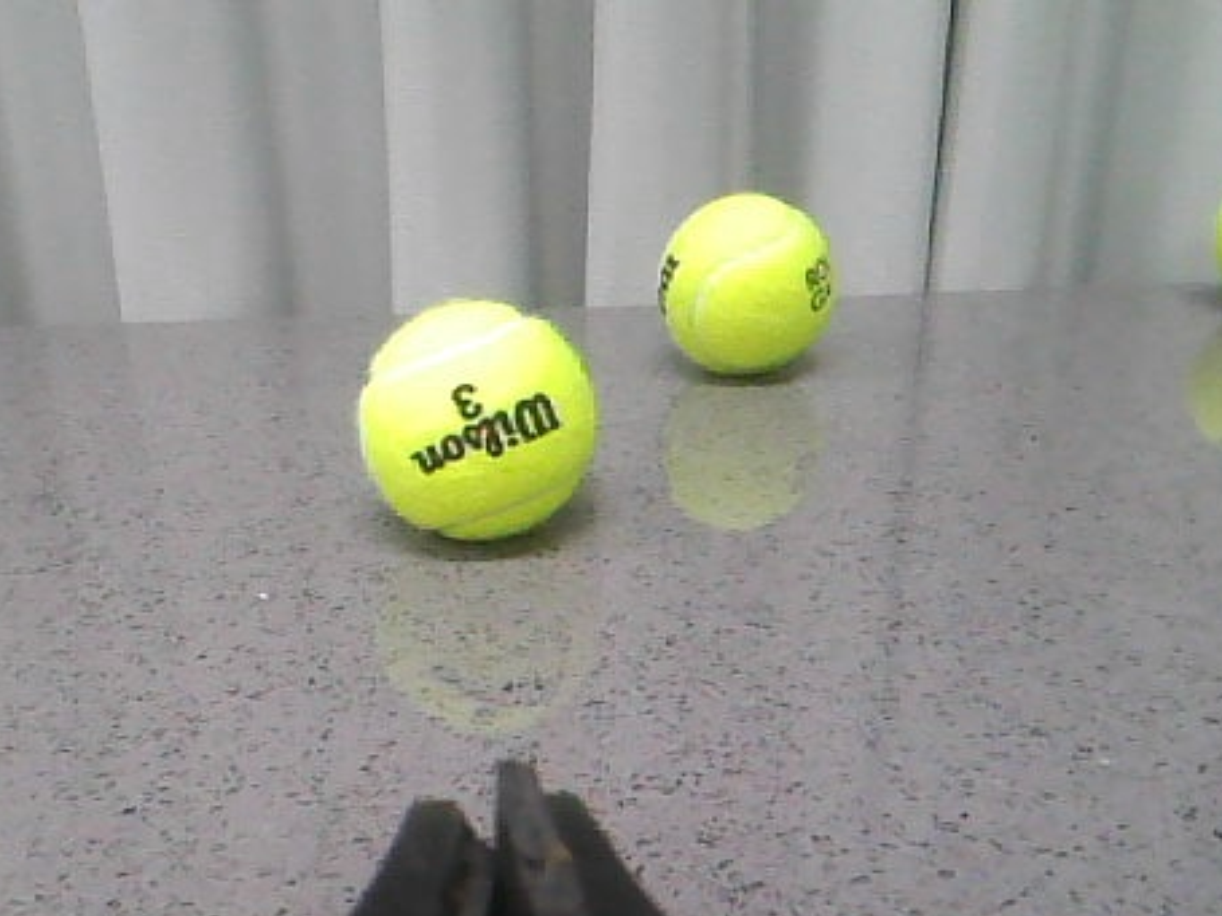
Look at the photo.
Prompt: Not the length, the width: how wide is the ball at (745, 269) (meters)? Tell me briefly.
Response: Edge to edge, the ball at (745, 269) spans 0.067 m.

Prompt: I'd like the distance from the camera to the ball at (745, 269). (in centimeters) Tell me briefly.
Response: The ball at (745, 269) appears at a camera distance of 49.6 cm.

